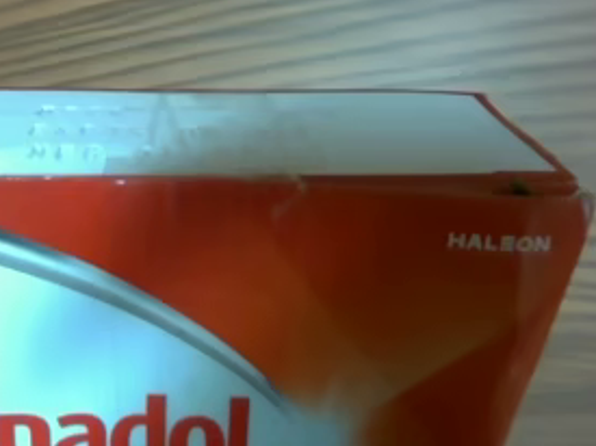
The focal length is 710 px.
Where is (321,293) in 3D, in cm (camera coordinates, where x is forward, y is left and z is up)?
(6.2, -0.2, -0.6)

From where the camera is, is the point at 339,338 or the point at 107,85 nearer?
the point at 339,338

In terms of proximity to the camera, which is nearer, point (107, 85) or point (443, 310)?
point (443, 310)

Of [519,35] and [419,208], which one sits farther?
[519,35]

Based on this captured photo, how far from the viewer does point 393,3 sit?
300 mm

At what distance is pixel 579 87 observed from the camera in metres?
0.295

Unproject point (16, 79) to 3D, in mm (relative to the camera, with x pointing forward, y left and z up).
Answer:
(315, 132, 68)

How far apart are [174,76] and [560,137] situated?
6.32 inches

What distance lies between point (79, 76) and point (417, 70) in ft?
0.486

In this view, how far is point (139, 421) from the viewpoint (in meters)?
0.065

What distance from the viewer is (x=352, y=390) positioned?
0.218 ft

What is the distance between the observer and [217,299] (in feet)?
0.199

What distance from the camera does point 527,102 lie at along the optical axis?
0.297m

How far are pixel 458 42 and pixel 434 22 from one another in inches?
0.49

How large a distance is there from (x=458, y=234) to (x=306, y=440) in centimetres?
2.5

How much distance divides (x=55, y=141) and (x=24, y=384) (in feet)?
0.074

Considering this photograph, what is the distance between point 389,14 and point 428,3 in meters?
0.016

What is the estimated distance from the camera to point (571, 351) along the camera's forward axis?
11.77 inches

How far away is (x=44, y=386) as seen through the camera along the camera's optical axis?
0.062 meters

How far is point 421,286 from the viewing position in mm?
63

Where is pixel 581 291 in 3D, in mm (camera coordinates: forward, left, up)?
(298, -111, -27)
